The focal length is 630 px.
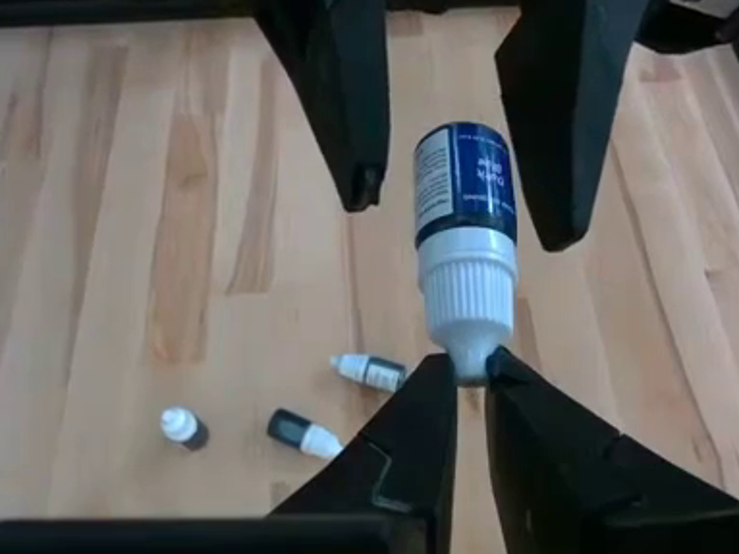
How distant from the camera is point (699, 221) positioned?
1.494ft

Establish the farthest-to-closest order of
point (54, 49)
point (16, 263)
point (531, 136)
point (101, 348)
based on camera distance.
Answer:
point (54, 49) → point (16, 263) → point (101, 348) → point (531, 136)

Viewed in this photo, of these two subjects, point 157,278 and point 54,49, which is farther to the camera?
point 54,49

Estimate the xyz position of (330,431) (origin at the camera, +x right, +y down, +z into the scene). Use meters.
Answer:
(-0.023, 0.096, 0.395)

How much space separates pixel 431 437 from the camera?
0.243ft

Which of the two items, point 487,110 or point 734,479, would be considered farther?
point 487,110

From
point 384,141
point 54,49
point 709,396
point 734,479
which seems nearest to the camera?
point 384,141

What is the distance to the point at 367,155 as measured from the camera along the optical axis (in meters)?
0.11

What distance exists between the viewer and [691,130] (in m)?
0.50

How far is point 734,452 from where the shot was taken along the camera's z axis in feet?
1.23

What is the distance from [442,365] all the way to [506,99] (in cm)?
8.6

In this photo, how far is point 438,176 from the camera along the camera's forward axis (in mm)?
111

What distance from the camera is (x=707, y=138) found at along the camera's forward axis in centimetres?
49.3

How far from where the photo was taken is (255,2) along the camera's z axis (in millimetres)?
145

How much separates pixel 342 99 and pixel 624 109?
469 mm

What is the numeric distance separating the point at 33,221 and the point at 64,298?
0.07 metres

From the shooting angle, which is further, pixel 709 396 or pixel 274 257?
pixel 274 257

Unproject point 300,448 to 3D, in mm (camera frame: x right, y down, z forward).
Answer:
(-41, 103, 380)

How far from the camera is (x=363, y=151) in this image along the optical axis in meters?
0.11

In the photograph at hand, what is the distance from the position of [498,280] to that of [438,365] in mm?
17

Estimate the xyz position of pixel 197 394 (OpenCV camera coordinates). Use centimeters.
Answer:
(-10.9, 7.5, 41.1)

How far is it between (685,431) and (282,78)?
41.5 centimetres

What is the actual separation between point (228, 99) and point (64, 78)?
5.64 inches
